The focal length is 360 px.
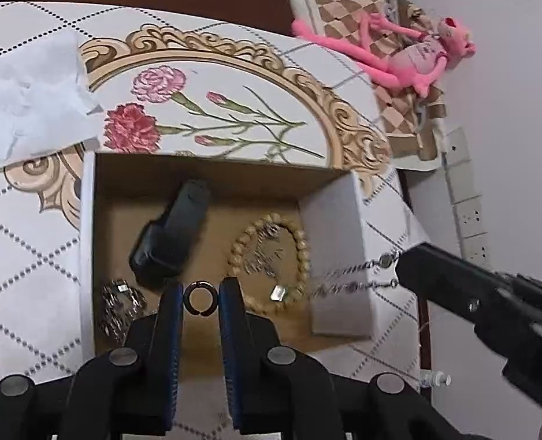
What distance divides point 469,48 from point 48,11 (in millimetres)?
862

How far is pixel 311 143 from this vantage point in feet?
1.073

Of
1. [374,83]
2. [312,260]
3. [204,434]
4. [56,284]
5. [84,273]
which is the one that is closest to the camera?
[84,273]

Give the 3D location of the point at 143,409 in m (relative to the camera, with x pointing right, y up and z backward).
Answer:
(-0.026, -0.043, -0.067)

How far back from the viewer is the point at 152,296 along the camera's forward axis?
22.5 cm

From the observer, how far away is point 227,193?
251 mm

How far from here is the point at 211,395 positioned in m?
0.231

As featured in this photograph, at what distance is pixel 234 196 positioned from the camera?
25.9cm

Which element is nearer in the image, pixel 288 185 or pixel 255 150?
pixel 288 185

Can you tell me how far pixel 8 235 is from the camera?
18.5cm

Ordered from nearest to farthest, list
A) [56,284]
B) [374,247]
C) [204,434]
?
[56,284] → [204,434] → [374,247]

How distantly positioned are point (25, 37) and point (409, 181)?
3.100ft

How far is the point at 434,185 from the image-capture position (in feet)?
2.852

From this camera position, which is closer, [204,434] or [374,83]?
[204,434]

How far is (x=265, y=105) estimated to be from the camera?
311 mm

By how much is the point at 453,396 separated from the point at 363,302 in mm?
830

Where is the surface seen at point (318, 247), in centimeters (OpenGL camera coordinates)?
(3.7, -2.2, -27.9)

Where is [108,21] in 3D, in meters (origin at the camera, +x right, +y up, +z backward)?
(-0.136, 0.176, -0.252)

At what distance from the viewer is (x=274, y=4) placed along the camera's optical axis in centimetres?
102.7

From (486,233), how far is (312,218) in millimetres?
669

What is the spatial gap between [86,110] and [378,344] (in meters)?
0.325

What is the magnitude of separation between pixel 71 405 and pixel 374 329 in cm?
20.2

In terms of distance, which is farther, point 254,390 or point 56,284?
point 56,284
